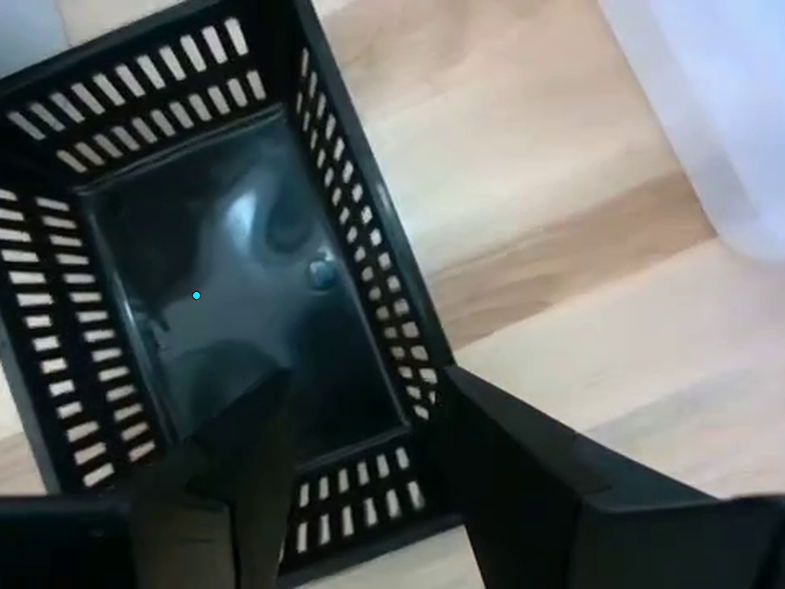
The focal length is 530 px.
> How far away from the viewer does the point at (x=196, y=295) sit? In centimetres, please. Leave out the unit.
19.8
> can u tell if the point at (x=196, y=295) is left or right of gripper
left
